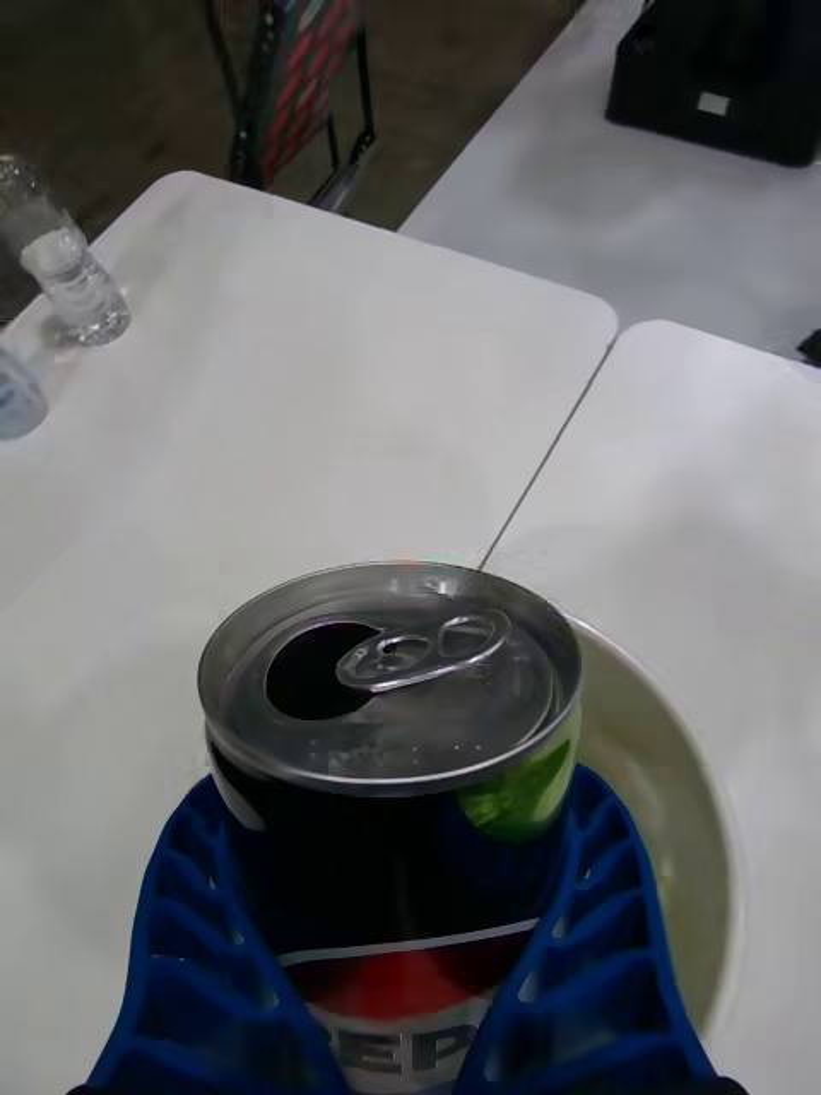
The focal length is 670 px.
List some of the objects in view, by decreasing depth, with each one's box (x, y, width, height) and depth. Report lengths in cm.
red black chair: [202, 0, 174, 210]; 74.4 cm
clear plastic bottle: [0, 154, 130, 192]; 60.8 cm
white bowl: [575, 621, 159, 411]; 29.5 cm

